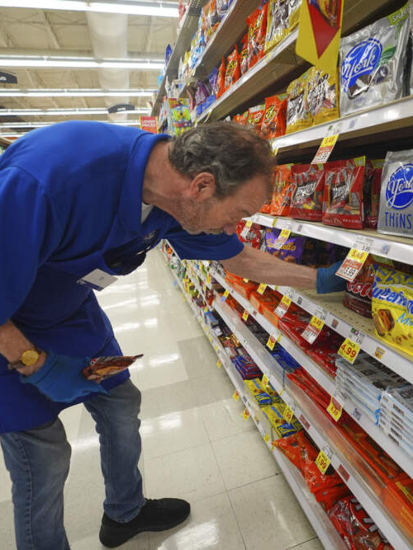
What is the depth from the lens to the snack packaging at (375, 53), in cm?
79.1
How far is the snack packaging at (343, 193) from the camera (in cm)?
95.1
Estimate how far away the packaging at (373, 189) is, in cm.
96.5
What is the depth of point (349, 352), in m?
0.867
